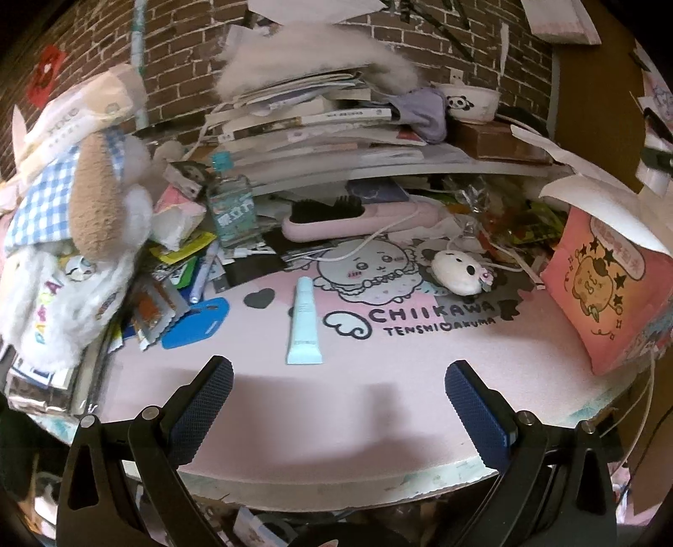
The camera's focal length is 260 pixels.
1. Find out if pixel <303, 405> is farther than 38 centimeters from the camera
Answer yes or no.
No
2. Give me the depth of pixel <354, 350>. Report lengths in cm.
18.7 centimeters, roughly.
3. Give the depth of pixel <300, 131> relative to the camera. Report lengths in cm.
28.7 centimeters, roughly.
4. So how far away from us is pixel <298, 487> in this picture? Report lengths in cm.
Somewhere near 11.4 centimeters.
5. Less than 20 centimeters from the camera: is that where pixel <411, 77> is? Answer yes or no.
No
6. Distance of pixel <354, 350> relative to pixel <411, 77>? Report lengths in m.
0.479 meters or so.
